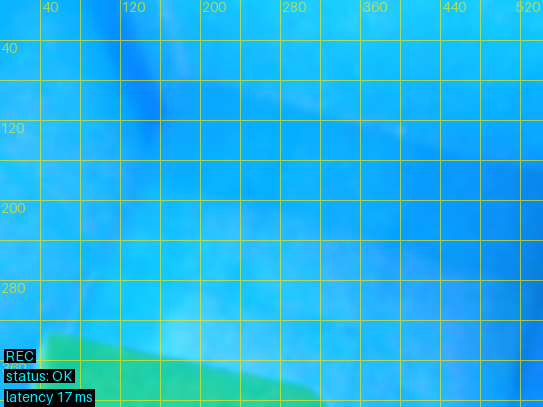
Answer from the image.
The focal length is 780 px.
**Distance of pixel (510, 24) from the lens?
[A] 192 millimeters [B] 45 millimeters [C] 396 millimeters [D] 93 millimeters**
A

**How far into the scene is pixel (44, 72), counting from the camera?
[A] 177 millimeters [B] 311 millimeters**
A

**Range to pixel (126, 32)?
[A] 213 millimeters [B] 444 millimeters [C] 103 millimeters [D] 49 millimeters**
A

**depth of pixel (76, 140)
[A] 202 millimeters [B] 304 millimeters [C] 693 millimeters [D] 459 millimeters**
A

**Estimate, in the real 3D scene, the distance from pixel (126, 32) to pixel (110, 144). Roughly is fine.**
32 millimeters

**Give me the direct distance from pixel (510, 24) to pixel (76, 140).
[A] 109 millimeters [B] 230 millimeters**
A

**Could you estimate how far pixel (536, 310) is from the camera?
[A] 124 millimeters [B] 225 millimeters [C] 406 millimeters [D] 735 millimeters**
B

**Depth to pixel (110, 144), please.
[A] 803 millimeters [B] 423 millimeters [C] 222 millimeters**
C

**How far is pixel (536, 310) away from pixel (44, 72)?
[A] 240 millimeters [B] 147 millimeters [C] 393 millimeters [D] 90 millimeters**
B

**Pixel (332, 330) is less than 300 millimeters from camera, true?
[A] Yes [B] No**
A

